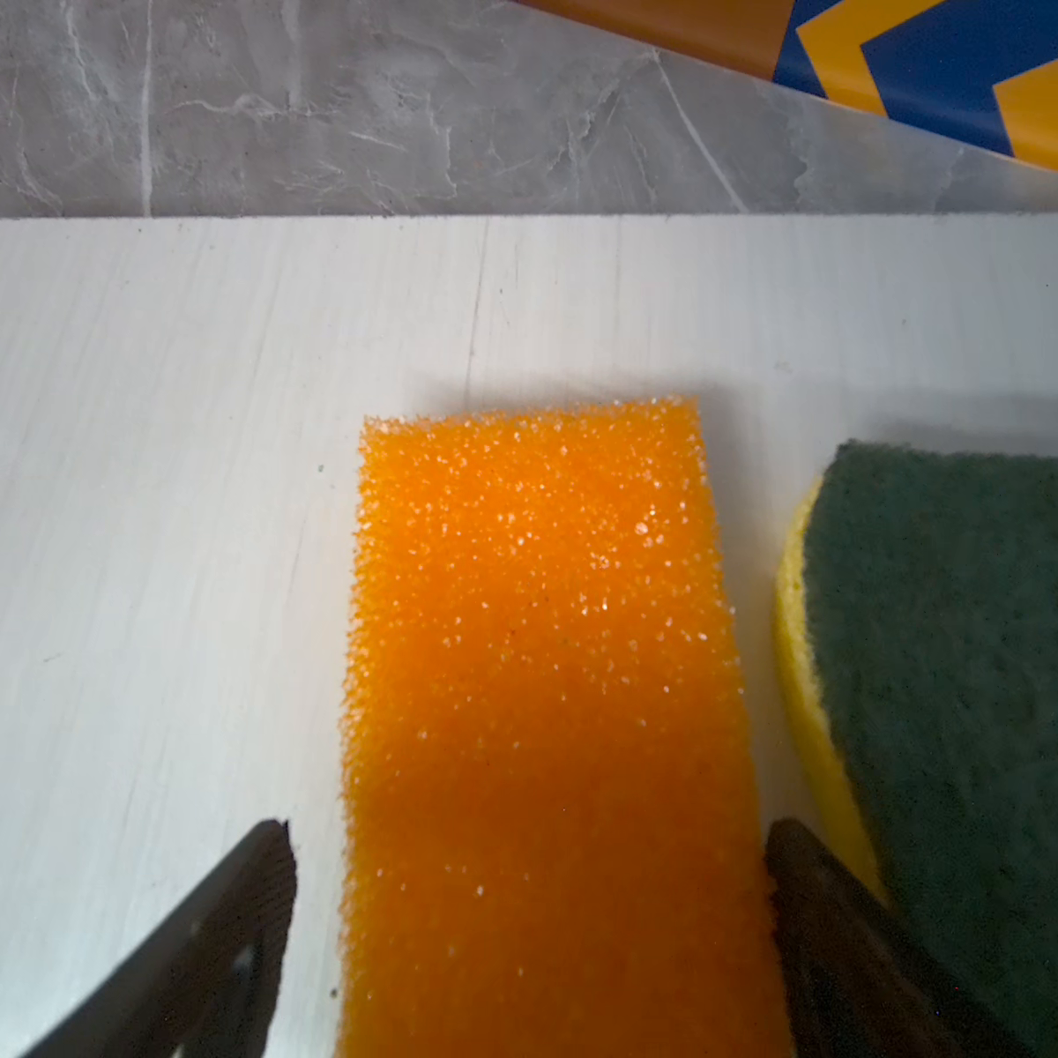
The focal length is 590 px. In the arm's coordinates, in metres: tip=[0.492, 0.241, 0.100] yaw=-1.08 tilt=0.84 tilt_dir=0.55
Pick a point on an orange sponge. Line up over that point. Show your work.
Orange sponge: at (559, 916)
Where the gripper would land: (543, 857)
Gap right in the picture ~ 0.002 m
Gap up in the picture ~ -0.007 m
Picture right, in the arm's axes = (cos(yaw), sin(yaw)) = (cos(-1.08), sin(-1.08)) = (0.471, -0.882)
Picture up, in the arm's axes = (-sin(yaw), cos(yaw)) = (0.882, 0.471)
Move = gap right * picture right + gap up * picture up = 0.002 * (0.471, -0.882) + (-0.007) * (0.882, 0.471) = (-0.005, -0.005) m
New position = tip + move = (0.492, 0.241) + (-0.005, -0.005) = (0.487, 0.236) m
Distance to move = sqrt((-0.005)**2 + (-0.005)**2) = 0.007 m
Lined up before the move (within 0.02 m)? 0.007 < 0.02, so yes
